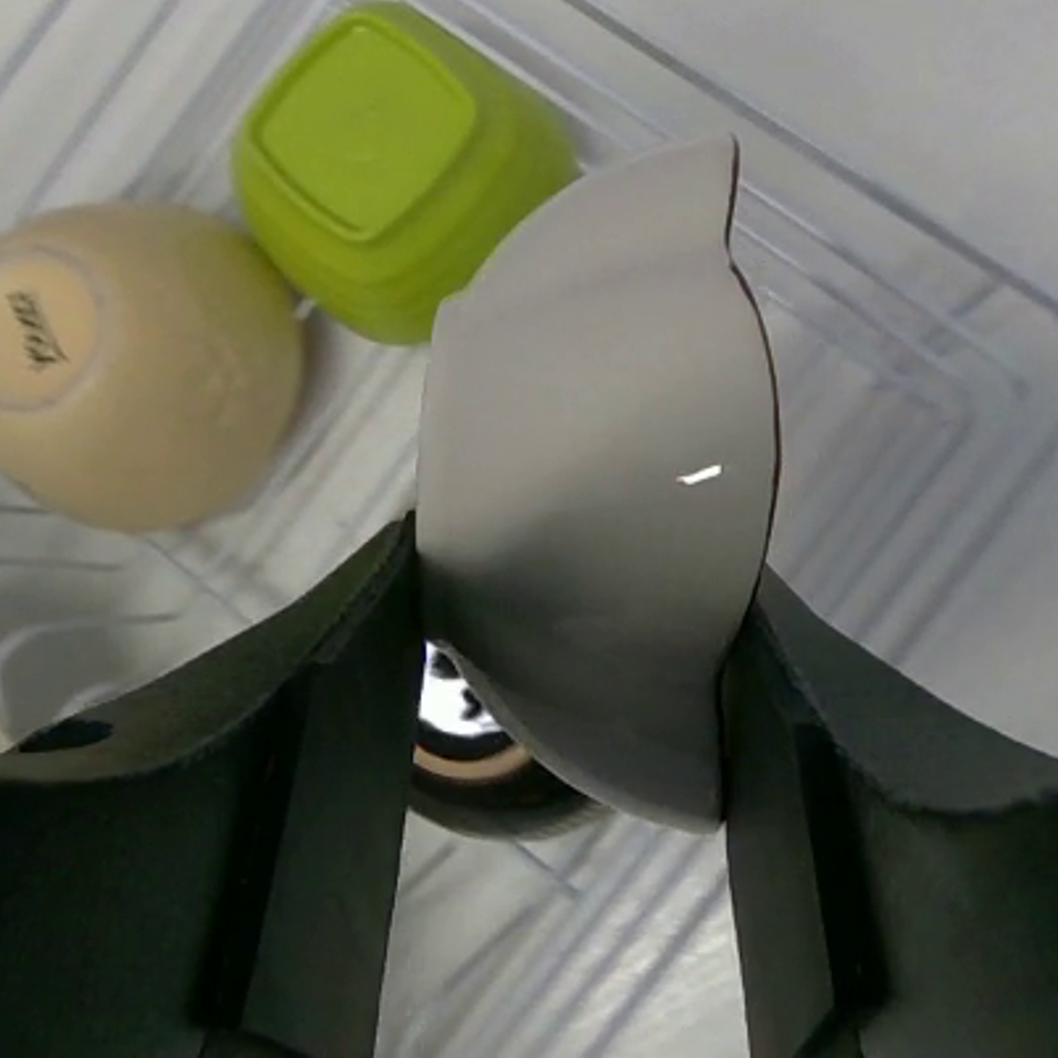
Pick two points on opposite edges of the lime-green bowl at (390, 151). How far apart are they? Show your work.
Physical size ≈ 9.1 cm
Opposite edges: (289, 275), (485, 58)
Apparent size = √((485 - 289)² + (275 - 58)²) = 292 px
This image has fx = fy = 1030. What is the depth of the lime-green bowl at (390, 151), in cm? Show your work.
Distance = focal length · physical size / apparent size = 1030 · 9.1 / 292 = 32.1 cm
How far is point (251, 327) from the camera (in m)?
0.325
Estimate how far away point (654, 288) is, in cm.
12.2
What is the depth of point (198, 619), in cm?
37.1
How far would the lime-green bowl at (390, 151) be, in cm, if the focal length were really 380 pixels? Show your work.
Distance = focal length · physical size / apparent size = 380 · 9.1 / 292 = 11.8 cm
